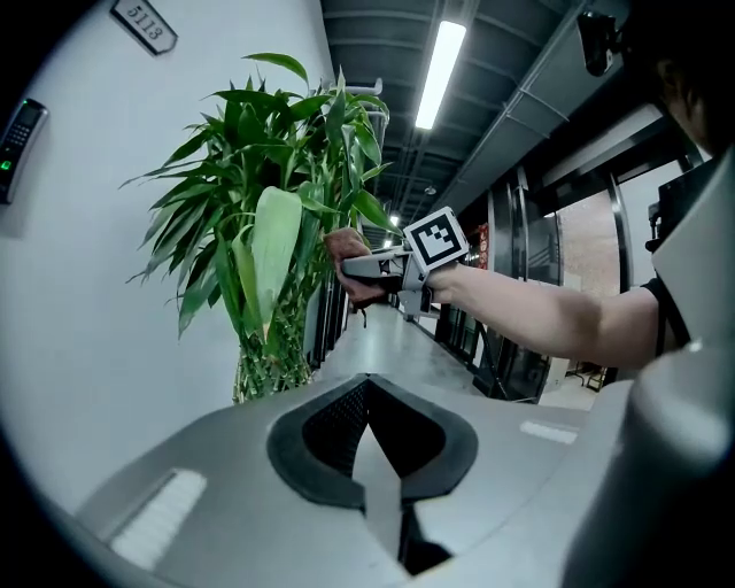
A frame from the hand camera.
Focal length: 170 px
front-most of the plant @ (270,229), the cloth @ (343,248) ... plant
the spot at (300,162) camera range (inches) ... 12.7
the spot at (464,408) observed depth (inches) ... 2.2
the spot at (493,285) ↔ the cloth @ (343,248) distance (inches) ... 9.3
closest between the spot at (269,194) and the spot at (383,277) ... spot at (269,194)
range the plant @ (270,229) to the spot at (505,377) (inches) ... 91.4
